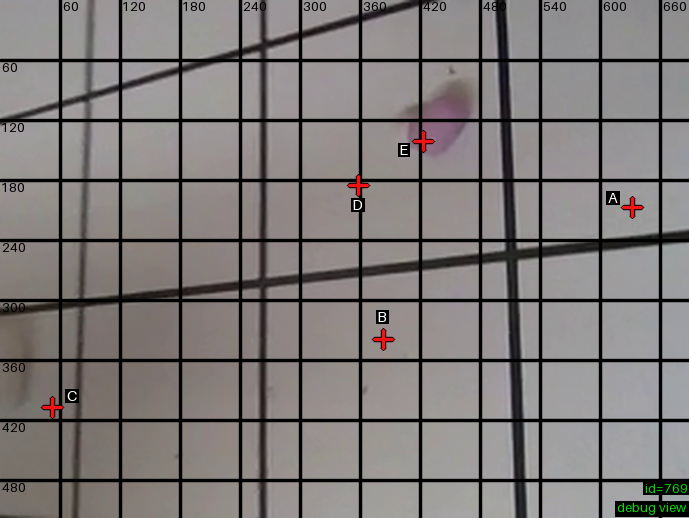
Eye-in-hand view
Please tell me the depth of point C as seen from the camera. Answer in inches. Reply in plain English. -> The estimated depth of point C from the camera is 15.4 inches.
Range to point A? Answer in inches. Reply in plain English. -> The estimated depth of point A from the camera is 11.4 inches.
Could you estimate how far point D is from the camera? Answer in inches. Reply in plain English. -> Measured from the camera, point D is 13.2 inches away.
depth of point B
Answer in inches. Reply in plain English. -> As far as I can tell, point B is 12.6 inches from the camera.
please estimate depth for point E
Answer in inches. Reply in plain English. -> Measured from the camera, point E is 12.7 inches away.
